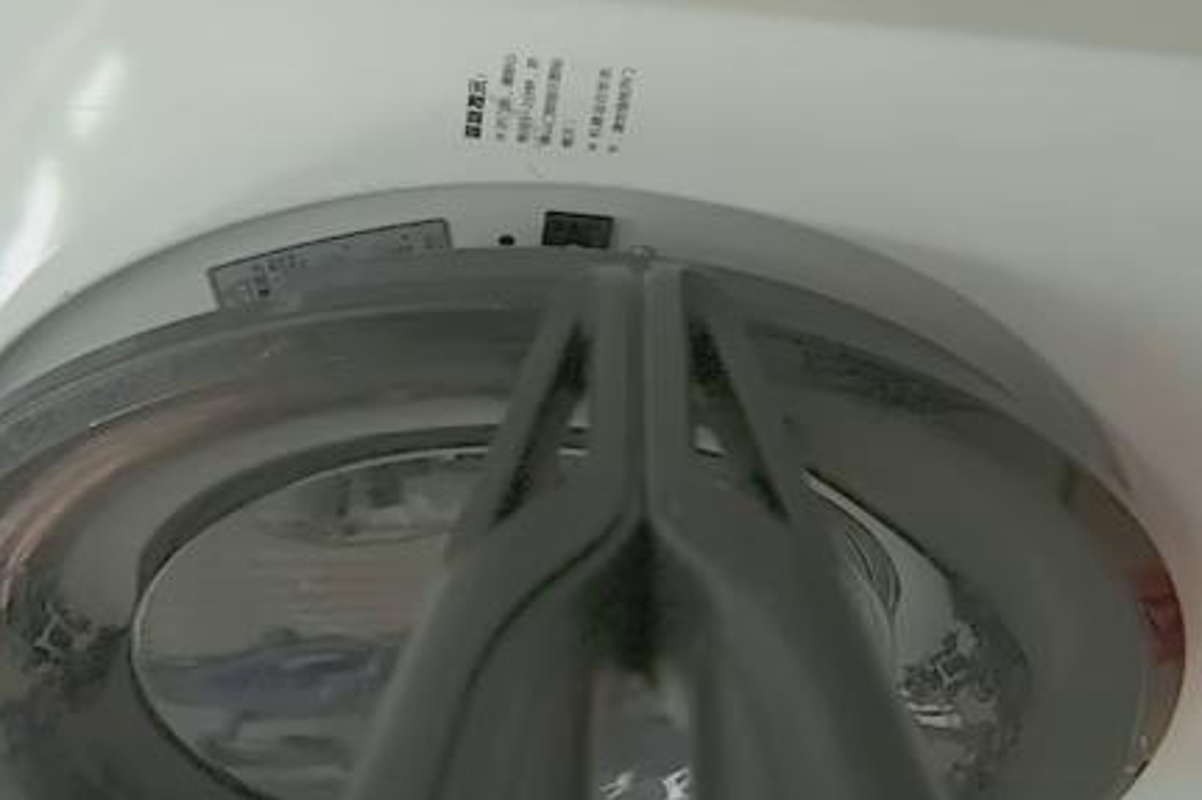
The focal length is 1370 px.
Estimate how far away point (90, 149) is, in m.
0.42
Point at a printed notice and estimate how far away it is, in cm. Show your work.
Location: (556, 98)
Edges: (465, 95), (634, 114)
Size in pixels = √((634 − 465)² + (114 − 95)²) = 170 px
Real size ≈ 5.1 cm
Depth = focal length × real size / size in pixels = 1370 × 5.1 / 170 = 41.1 cm
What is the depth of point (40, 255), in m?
0.45
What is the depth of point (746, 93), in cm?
40.9
